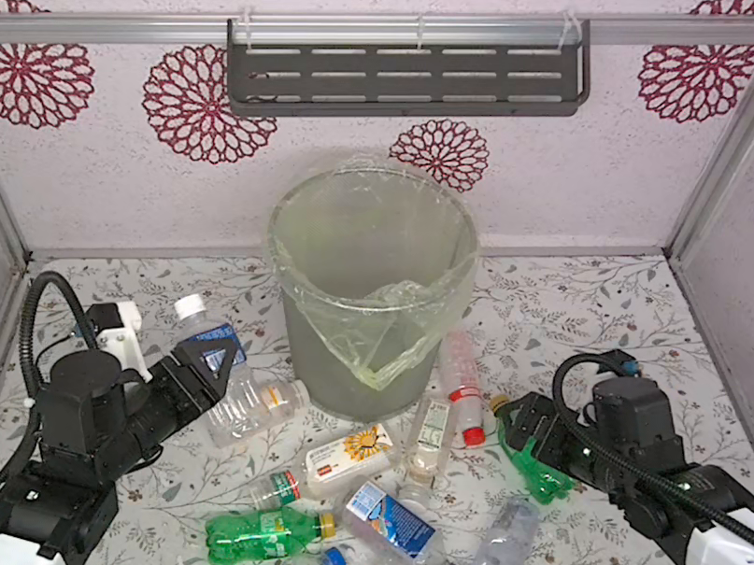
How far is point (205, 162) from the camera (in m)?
1.14
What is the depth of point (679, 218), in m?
1.23
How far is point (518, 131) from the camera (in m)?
1.10
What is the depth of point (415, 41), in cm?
94.9
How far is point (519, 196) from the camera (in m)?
1.20
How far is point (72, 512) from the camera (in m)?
0.54
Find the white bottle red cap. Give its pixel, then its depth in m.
(459, 362), 1.020 m
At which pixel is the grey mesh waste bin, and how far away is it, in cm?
(374, 280), 80.9 cm
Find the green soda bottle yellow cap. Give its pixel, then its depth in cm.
(278, 531), 85.6 cm
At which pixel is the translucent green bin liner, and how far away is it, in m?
(358, 246), 0.972 m
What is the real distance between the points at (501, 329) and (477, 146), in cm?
30.0
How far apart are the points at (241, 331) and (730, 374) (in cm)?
79.8
